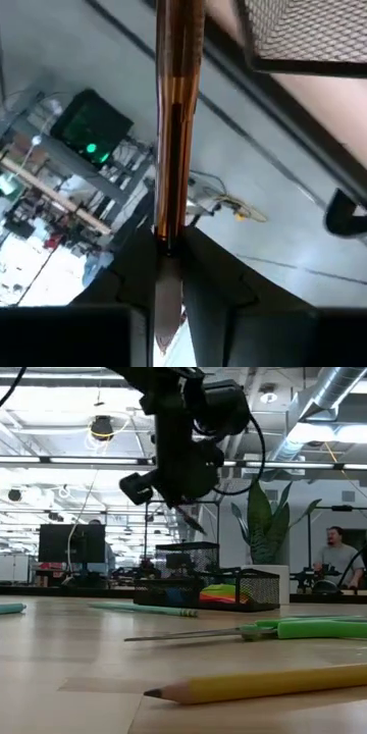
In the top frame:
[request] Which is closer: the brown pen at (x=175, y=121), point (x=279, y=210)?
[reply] The brown pen at (x=175, y=121)
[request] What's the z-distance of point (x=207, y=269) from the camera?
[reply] About 7.7 cm
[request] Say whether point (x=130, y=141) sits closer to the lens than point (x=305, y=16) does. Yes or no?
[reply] No
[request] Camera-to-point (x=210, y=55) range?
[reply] About 27.3 cm
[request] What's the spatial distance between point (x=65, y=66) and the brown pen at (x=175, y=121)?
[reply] About 269.6 cm
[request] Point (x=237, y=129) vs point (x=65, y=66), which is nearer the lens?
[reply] Point (x=237, y=129)
